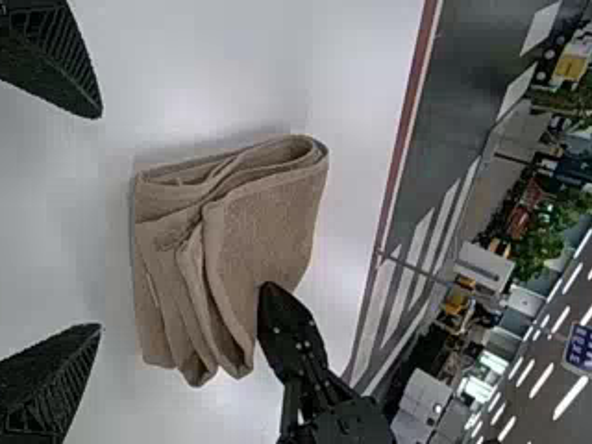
Q: Do you think the point at [182, 121] or the point at [515, 100] is closer to the camera?
A: the point at [182, 121]
Q: How much distance separates the camera from the point at [524, 248], in metres?
A: 9.83 m
Q: i need the depth for the point at [189, 60]
Give it in metres.
A: 0.26 m
Q: Looking at this photo, what's the depth of the point at [394, 246], in metres?
A: 4.22 m
Q: In this picture, how far from the camera is the point at [420, 424], in metres?
A: 8.34 m
Q: From this vantage point, how far off is the point at [555, 104], in metres?
A: 7.59 m
Q: How far do you reckon the point at [555, 104] is from the point at [189, 60], in metres?
A: 8.95 m
